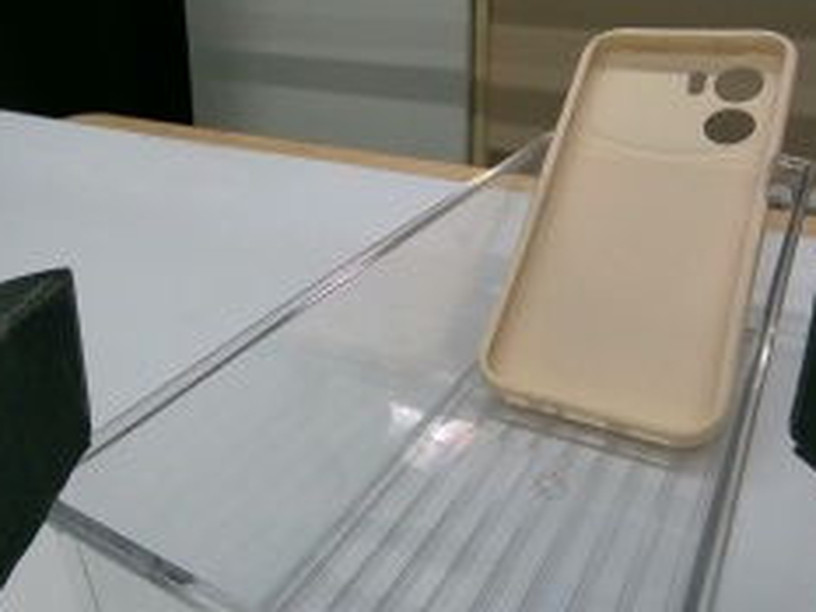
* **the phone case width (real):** 7.9cm.
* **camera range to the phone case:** 25.9cm.
